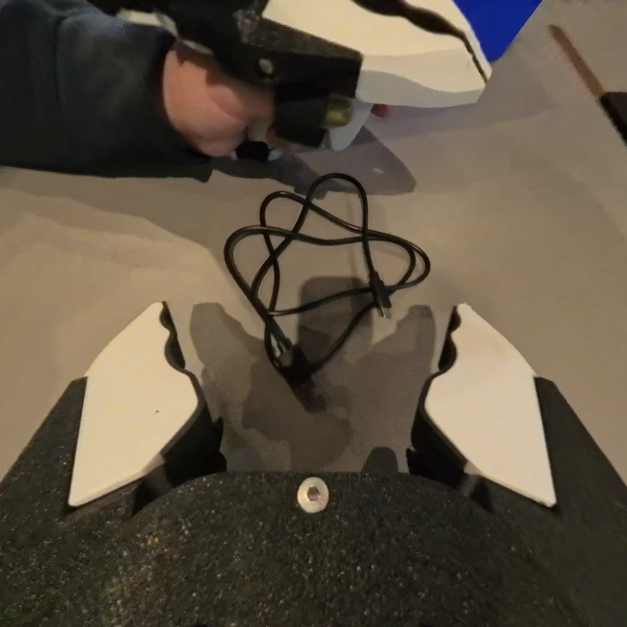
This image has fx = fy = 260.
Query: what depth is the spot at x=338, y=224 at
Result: roughly 19.8 cm
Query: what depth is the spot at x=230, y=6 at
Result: roughly 9.6 cm
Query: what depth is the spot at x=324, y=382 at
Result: roughly 16.0 cm
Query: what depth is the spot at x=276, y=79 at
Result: roughly 10.5 cm
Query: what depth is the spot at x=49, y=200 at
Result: roughly 17.9 cm
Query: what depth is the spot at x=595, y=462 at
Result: roughly 5.8 cm
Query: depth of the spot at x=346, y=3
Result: roughly 10.1 cm
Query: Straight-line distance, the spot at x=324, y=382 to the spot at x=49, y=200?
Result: roughly 22.2 cm
